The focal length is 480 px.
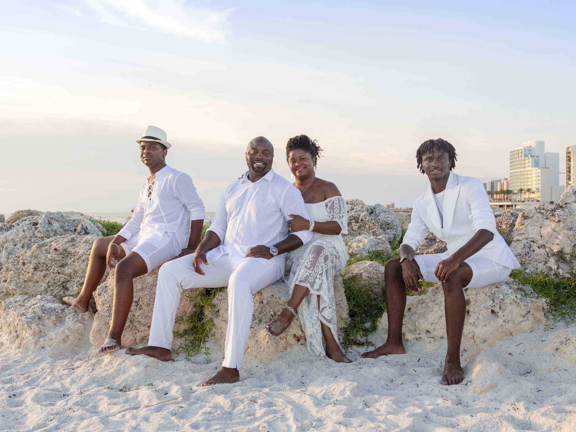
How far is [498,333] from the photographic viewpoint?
4.41 m

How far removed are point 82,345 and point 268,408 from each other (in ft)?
8.66

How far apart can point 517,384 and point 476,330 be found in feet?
2.69

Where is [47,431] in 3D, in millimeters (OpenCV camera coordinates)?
(-1653, 1483, 3283)

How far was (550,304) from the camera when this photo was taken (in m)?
4.84

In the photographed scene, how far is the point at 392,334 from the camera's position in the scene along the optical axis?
4.56 metres

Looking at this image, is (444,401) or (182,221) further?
(182,221)

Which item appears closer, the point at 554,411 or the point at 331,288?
the point at 554,411

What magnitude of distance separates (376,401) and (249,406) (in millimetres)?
944

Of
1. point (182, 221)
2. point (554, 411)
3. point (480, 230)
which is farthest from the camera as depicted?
point (182, 221)

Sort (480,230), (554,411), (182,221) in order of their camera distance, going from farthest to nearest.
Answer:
1. (182,221)
2. (480,230)
3. (554,411)

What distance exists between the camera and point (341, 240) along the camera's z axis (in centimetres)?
500

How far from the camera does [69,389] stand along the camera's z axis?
407cm

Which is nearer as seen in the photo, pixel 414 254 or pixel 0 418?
pixel 0 418

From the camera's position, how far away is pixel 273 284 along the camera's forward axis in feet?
16.0

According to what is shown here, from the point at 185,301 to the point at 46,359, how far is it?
4.94 feet

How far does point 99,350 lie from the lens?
4350 mm

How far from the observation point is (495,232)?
14.5 feet

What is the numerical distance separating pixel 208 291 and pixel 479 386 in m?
2.81

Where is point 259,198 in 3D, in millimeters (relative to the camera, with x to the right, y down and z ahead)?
(-291, -183, 4865)

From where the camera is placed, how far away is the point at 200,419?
3.34 m

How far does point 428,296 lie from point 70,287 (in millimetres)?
4450

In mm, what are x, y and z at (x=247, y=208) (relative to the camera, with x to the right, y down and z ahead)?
(-415, -72, 4882)
